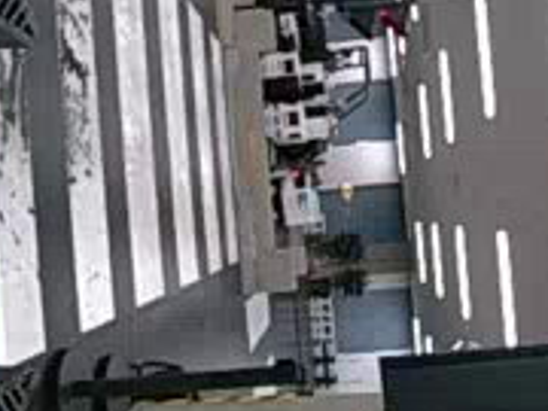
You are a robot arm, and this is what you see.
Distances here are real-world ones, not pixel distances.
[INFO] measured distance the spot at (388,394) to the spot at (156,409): 173 cm
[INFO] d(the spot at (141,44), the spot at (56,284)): 187 cm
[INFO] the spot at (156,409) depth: 316 cm
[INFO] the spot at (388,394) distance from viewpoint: 174 cm
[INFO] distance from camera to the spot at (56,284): 249 cm
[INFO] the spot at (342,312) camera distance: 1207 cm
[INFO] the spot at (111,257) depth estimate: 311 cm
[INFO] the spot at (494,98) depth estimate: 651 cm
